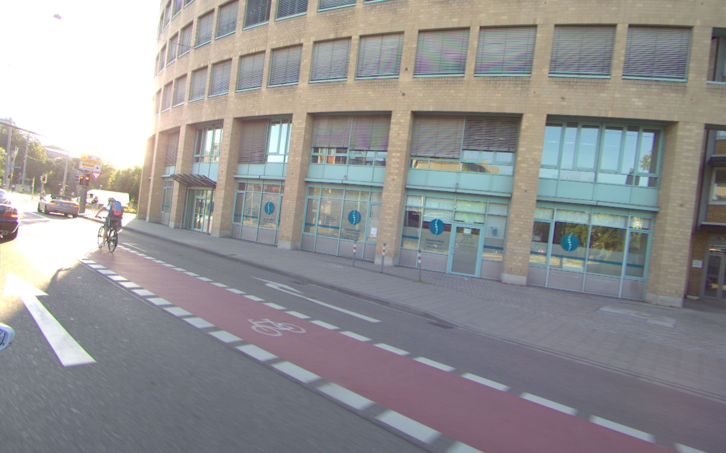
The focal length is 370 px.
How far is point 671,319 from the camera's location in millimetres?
10999

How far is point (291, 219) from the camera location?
18978mm

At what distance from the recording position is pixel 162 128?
28.3 metres

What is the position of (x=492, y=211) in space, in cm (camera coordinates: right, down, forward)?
(555, -107, 1623)

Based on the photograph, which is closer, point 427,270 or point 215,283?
point 215,283

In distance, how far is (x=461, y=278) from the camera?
15462 millimetres

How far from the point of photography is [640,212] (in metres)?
14.9

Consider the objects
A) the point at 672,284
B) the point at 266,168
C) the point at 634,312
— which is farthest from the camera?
the point at 266,168

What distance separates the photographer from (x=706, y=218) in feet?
60.5

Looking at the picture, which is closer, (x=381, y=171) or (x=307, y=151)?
(x=381, y=171)

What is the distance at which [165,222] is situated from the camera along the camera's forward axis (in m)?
28.4

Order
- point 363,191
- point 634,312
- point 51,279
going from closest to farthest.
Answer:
point 51,279 → point 634,312 → point 363,191

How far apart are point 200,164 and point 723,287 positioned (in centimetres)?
3024

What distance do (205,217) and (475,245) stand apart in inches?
670

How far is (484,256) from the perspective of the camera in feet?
53.0

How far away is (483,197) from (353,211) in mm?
6090

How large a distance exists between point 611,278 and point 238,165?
1972 centimetres

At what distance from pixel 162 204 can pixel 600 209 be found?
29.2m

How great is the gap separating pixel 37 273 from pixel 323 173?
1330 cm

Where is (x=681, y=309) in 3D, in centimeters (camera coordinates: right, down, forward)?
(1177, 260, 1386)

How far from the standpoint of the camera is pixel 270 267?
496 inches

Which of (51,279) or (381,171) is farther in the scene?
(381,171)

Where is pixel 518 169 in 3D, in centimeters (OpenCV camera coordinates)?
(623, -262, 1513)
